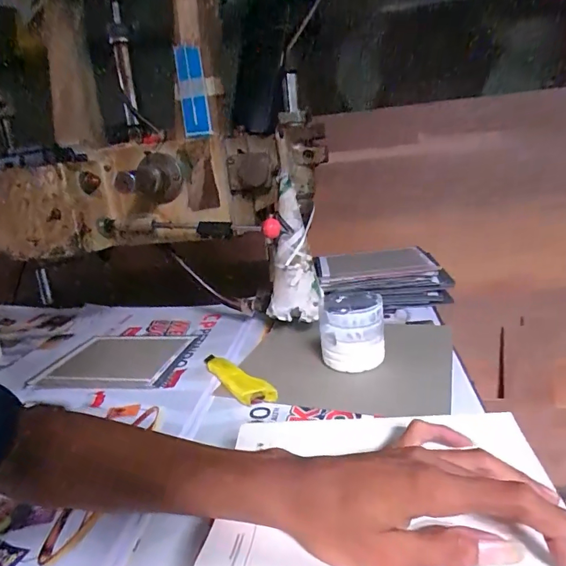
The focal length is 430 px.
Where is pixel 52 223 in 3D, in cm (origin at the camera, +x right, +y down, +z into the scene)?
(-32.6, -8.4, 60.6)

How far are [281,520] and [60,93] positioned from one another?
726 millimetres

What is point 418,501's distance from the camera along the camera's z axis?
22.5 centimetres

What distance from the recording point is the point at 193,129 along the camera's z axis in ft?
2.139

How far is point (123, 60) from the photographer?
66.0cm

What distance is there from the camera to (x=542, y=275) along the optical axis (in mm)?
1366

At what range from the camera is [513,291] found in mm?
1403

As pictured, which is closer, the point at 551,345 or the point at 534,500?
the point at 534,500

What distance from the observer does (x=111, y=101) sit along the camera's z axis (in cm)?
67.7

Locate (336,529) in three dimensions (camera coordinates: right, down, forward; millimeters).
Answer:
(29, 134, 232)

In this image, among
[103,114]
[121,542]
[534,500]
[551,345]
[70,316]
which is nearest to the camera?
[534,500]

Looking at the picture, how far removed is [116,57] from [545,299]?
137.6 centimetres

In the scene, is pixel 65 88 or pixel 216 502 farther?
pixel 65 88

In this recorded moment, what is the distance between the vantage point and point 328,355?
0.582m

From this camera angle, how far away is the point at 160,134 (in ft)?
2.156

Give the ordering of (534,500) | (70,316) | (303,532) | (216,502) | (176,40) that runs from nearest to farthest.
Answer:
(534,500) < (303,532) < (216,502) < (176,40) < (70,316)

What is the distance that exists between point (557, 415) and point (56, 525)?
1.548 meters

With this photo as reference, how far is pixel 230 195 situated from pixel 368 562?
53.1 centimetres

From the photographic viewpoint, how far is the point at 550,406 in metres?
1.432

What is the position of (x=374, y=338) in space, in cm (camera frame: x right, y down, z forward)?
(11.9, 7.2, 55.8)

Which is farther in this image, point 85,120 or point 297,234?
point 85,120

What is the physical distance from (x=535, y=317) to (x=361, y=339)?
43.93 inches

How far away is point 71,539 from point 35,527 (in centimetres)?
4.3
